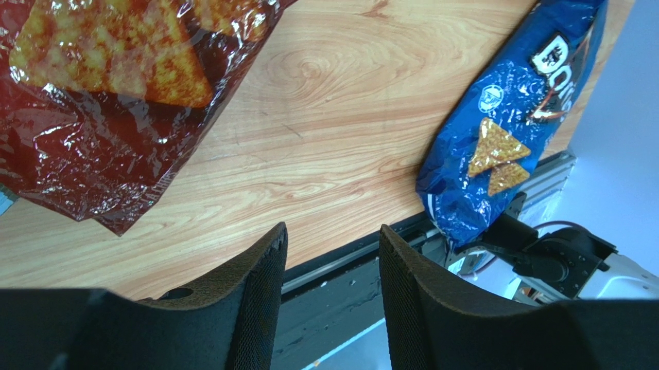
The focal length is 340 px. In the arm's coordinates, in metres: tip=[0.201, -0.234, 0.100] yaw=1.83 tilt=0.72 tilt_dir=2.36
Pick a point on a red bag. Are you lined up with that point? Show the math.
Red bag: at (101, 116)
Where the gripper would land if lowered straight down: (245, 156)
Gap right in the picture ≈ -0.069 m
Gap up in the picture ≈ 0.052 m
Picture right, in the arm's axes = (cos(yaw), sin(yaw)) = (cos(1.83), sin(1.83)) = (-0.256, 0.967)
Picture up, in the arm's axes = (-sin(yaw), cos(yaw)) = (-0.967, -0.256)
Move = gap right × picture right + gap up × picture up = -0.069 × (-0.256, 0.967) + 0.052 × (-0.967, -0.256) = (-0.033, -0.080) m
Goal = tip + move = (0.201, -0.234) + (-0.033, -0.080) = (0.168, -0.314) m
Distance to move = √((-0.033)² + (-0.080)²) = 0.087 m
Lined up (within 0.02 m)? 0.087 ≥ 0.02, so no
